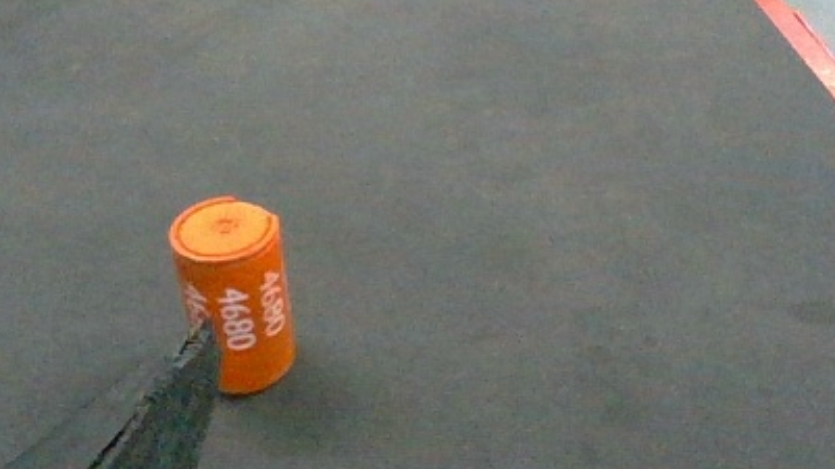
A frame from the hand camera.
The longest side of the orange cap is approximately 90 mm.
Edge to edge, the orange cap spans 43 mm.
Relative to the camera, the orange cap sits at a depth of 349 mm.
